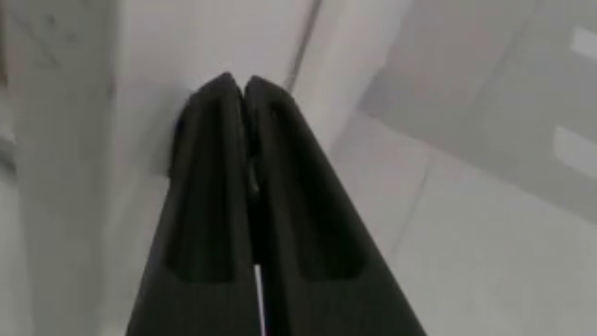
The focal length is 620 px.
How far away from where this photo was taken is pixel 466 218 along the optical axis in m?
1.06

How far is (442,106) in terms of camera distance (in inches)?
46.35

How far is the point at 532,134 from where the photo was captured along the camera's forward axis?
3.737 ft

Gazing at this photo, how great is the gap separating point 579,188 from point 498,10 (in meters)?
0.35

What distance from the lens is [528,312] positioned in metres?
0.96

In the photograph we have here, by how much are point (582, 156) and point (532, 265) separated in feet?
0.79

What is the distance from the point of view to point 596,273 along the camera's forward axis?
1.03 metres

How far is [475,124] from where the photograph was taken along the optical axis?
1174mm

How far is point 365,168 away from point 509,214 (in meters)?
0.24

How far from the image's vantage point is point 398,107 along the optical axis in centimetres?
120.4

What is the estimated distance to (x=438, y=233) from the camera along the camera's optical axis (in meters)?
1.02

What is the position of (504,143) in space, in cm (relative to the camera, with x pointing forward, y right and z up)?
(117.6, 36.4, 4.6)

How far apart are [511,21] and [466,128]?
0.22m

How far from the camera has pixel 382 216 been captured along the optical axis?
102.9cm

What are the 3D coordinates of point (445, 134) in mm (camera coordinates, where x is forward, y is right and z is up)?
(1191, 267, 64)

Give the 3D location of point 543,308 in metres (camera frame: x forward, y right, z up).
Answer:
(0.969, 0.346, -0.200)

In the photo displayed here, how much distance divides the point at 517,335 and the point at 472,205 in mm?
225
